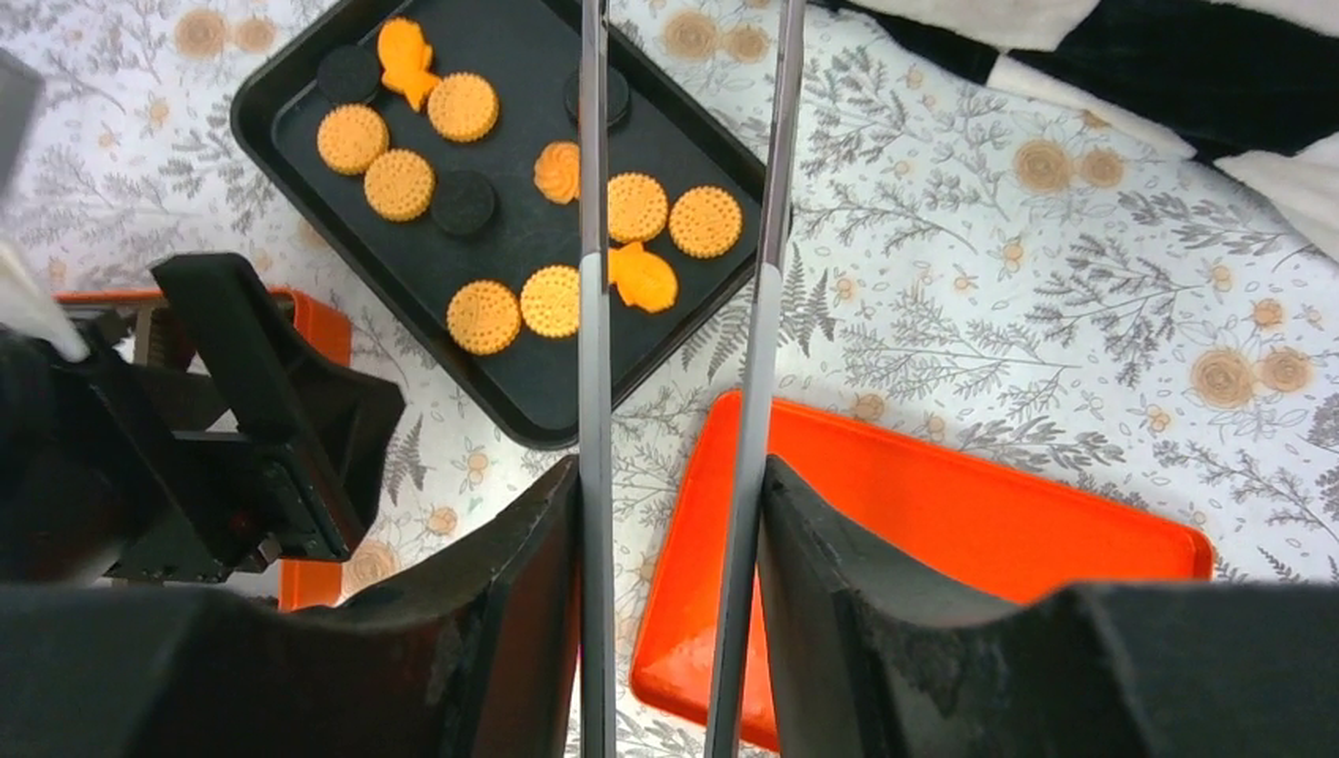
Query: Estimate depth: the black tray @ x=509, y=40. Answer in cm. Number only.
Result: 48.7
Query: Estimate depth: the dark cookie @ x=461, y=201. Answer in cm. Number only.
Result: 46.1
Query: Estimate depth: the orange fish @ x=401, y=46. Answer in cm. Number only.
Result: 47.4
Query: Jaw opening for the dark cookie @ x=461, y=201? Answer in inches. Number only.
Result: 1.7
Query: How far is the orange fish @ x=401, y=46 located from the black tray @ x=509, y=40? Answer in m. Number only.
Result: 0.074
